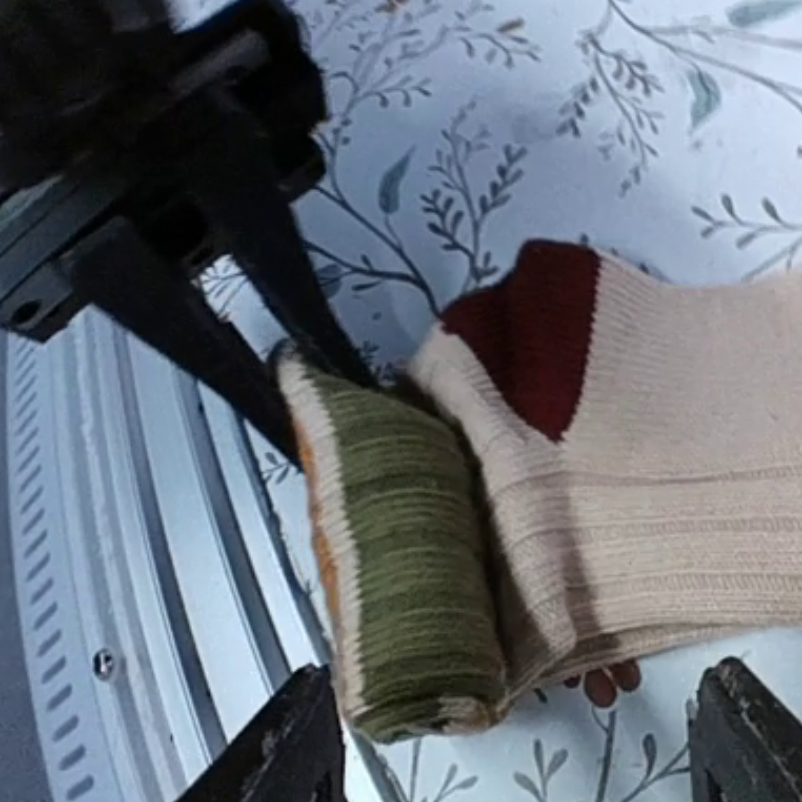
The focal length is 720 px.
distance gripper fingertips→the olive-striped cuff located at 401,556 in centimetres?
From the end effector fingertips to the olive-striped cuff located at 401,556 it is 3.9 cm.
